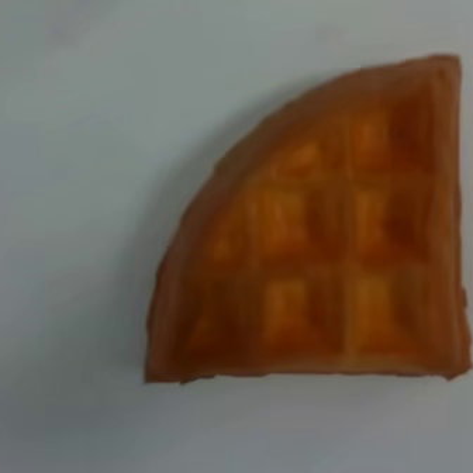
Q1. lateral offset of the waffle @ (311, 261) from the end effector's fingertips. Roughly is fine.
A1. right by 16 mm

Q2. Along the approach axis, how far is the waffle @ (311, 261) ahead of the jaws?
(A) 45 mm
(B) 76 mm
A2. B

